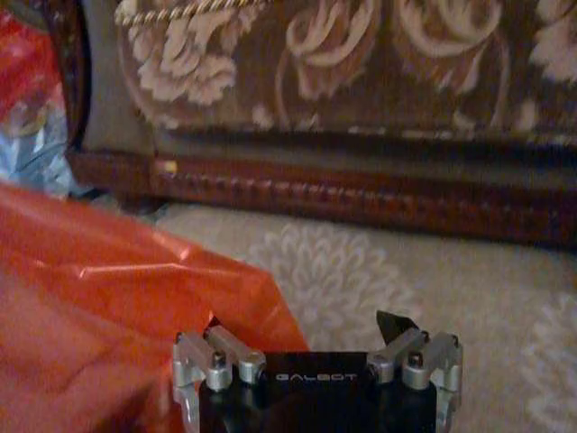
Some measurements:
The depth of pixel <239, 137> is 0.63 meters.
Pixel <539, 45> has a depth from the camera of 0.38 meters.
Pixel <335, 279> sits 0.66 meters from the camera.
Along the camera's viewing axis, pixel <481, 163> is 0.54 meters out.
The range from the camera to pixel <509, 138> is 0.42 meters.
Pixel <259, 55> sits 0.46 meters from the camera.
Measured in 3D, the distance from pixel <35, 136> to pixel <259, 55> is 0.69 meters.
